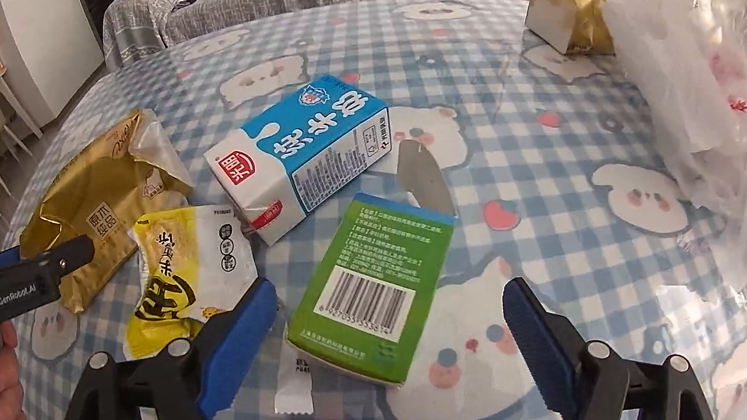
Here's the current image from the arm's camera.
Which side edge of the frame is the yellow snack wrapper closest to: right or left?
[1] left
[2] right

1

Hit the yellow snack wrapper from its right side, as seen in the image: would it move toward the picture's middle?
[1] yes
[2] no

2

